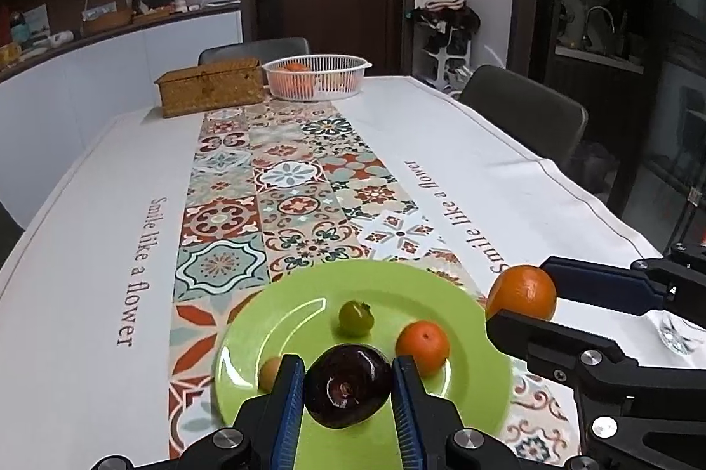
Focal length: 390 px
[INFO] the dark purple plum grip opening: 1.1 in
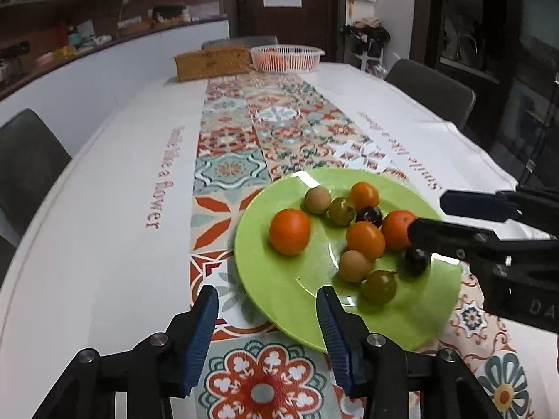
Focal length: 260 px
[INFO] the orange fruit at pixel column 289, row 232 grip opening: 1.3 in
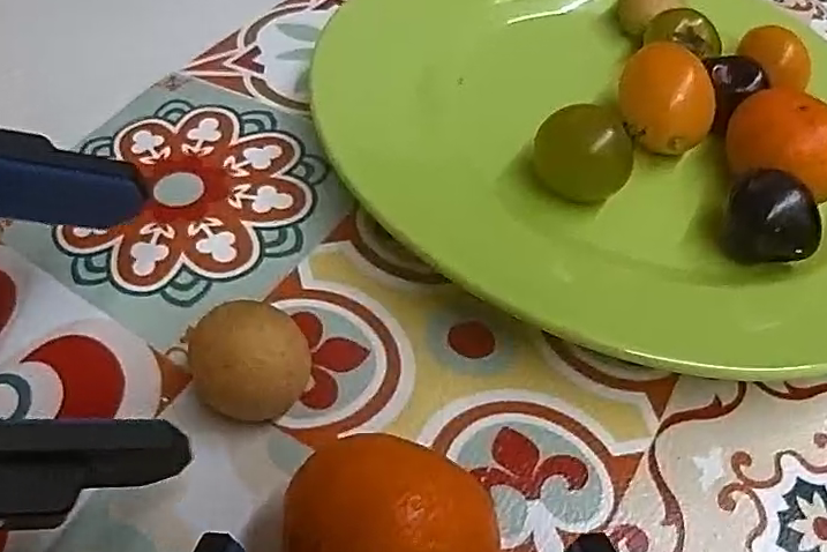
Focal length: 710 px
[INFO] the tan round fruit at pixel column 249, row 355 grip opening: 1.1 in
